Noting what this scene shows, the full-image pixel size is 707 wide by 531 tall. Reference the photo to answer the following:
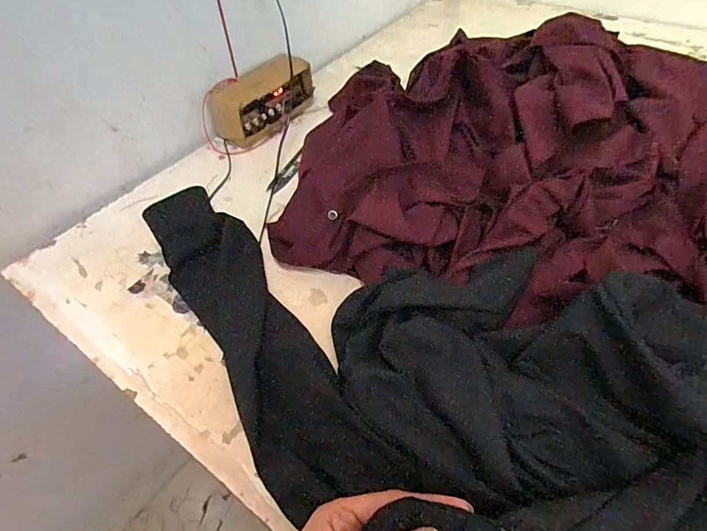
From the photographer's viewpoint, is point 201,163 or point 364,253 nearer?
point 364,253

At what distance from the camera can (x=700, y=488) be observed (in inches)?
11.95

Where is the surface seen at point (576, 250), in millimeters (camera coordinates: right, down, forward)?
(249, -16, 470)

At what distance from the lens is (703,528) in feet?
0.962

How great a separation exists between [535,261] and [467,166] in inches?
5.49

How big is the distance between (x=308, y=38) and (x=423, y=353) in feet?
2.140

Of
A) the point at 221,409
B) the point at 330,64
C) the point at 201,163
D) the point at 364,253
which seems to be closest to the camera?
the point at 221,409

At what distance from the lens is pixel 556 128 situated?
1.674ft

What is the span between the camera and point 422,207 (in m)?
0.491

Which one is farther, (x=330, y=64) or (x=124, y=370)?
(x=330, y=64)

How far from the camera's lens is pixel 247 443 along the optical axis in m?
0.397

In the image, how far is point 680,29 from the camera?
35.31 inches

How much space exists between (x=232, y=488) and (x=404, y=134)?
0.425 m

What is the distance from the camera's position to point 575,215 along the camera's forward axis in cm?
47.6

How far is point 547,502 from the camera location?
1.004 feet

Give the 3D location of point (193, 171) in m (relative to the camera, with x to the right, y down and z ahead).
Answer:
(-0.253, -0.149, 0.667)

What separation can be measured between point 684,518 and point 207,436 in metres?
0.390

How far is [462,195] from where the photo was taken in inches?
19.46

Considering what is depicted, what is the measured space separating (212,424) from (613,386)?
363mm

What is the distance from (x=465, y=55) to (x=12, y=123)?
57.3cm

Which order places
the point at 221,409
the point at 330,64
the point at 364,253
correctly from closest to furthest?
1. the point at 221,409
2. the point at 364,253
3. the point at 330,64

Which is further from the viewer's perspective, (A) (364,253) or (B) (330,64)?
(B) (330,64)

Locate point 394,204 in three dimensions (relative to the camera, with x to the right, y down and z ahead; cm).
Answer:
(4.8, -7.1, 48.8)
